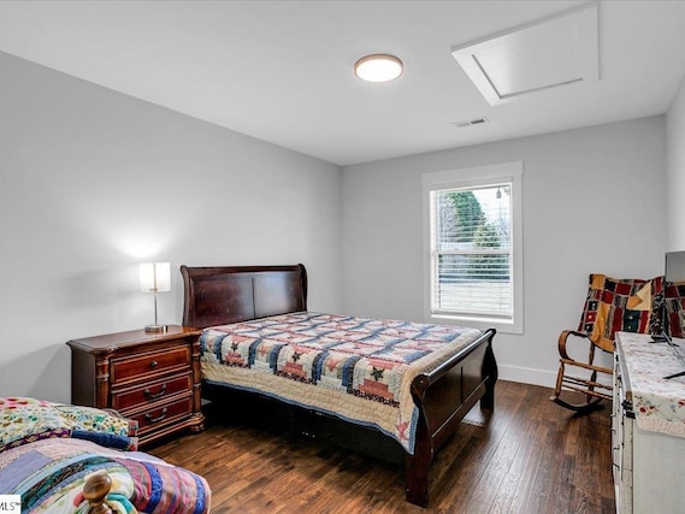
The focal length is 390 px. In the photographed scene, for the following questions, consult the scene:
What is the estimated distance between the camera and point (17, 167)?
243 cm

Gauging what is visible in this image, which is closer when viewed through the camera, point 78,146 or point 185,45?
point 185,45

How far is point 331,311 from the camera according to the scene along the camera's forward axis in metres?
5.12

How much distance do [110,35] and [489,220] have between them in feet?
12.1

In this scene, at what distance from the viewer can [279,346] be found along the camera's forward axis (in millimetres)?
2755

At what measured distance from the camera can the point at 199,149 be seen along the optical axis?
352cm

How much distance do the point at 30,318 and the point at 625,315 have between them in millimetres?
4420

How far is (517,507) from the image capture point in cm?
202

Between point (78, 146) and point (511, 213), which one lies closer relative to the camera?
point (78, 146)

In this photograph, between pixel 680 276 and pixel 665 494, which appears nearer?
pixel 665 494

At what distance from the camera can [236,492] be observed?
2186 mm

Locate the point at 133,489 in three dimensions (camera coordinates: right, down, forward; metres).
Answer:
(-0.47, 0.52, 0.88)

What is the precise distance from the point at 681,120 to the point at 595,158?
919 millimetres

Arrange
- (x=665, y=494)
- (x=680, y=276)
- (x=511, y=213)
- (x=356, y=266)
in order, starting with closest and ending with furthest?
(x=665, y=494) → (x=680, y=276) → (x=511, y=213) → (x=356, y=266)

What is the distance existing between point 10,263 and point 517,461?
11.1ft

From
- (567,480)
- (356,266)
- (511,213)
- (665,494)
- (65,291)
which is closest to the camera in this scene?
(665,494)

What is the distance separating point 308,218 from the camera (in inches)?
189

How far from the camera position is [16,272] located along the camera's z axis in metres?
2.42

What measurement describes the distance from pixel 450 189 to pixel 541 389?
7.54 feet

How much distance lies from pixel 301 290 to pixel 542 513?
3060 mm

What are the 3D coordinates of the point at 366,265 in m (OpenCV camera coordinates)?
(0.32, 0.11, 5.11)

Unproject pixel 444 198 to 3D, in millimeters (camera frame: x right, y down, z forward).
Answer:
(1215, -698, 4596)

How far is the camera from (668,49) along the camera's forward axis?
2306 mm
